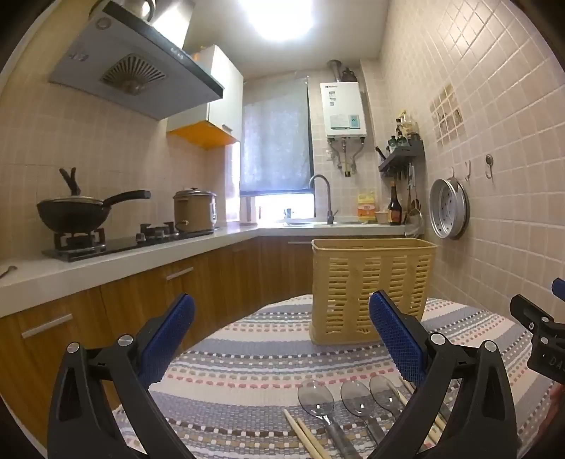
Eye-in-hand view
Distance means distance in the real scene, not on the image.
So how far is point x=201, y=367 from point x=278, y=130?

It comes to 1952mm.

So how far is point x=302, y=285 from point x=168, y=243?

It comes to 900mm.

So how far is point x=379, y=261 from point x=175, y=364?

It comes to 305mm.

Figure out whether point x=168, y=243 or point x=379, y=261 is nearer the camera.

It looks like point x=379, y=261 is nearer.

